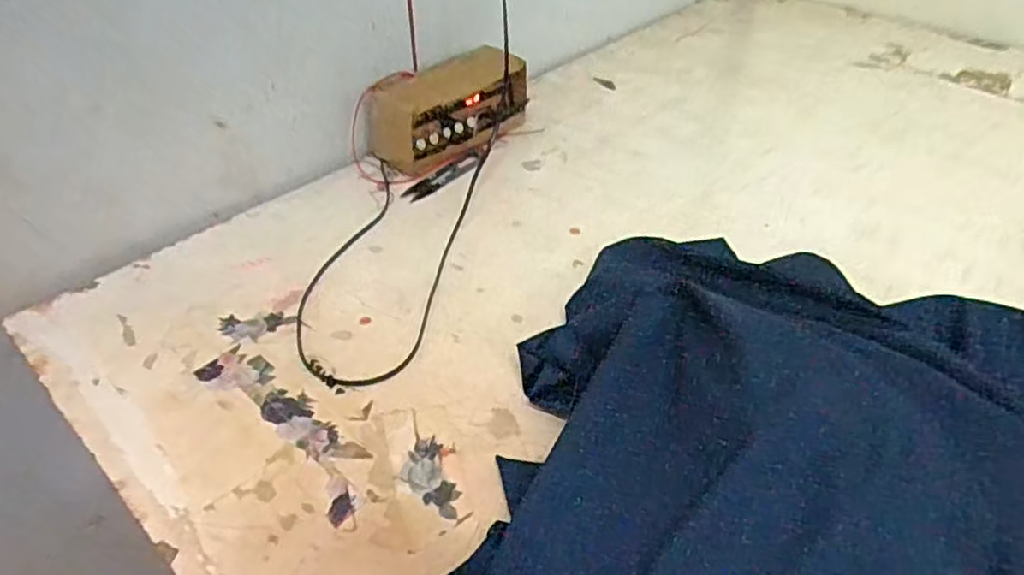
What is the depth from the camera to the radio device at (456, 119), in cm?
73.4
